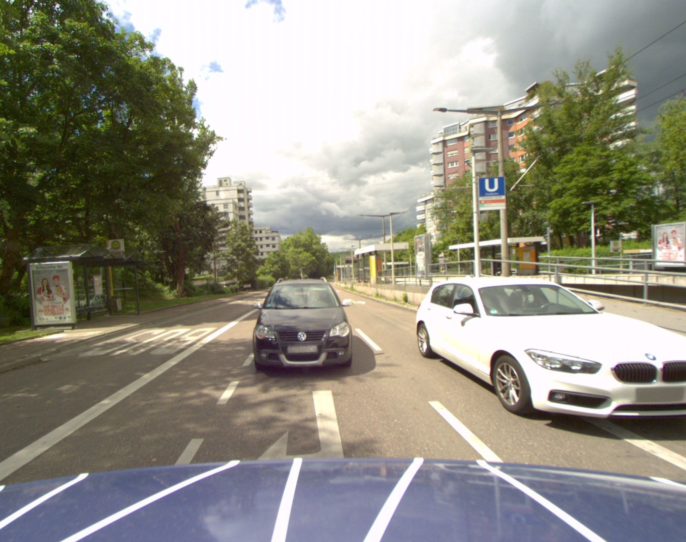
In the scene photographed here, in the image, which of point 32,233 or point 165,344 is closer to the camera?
point 165,344

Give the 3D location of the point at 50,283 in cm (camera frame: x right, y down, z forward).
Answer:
(-934, 42, 1024)

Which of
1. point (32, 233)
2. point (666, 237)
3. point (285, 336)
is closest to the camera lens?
point (285, 336)

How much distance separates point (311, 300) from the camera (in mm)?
7126

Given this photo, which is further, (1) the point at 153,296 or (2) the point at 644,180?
(2) the point at 644,180

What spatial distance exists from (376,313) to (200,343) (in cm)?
805

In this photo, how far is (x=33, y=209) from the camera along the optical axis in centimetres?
1218

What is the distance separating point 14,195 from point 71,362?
8876 millimetres

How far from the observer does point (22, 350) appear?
772 centimetres

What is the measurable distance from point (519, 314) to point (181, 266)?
2785cm

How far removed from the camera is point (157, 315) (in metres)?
15.2

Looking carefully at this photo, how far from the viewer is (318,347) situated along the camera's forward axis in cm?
533

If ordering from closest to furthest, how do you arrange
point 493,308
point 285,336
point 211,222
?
point 285,336, point 493,308, point 211,222

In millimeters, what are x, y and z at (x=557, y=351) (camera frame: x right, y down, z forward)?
(2052, 798, 3771)

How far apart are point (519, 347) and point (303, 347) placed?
9.13ft

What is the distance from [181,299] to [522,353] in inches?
1028

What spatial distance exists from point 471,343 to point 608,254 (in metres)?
34.9

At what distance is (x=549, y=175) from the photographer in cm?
5170

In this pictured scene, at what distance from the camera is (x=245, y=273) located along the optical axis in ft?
155

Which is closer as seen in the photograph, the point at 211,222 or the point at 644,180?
the point at 211,222

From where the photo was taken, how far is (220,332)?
1090 centimetres

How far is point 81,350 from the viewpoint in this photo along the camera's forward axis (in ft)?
26.3

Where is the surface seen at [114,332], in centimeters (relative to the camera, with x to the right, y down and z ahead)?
(-718, 194, 1029)
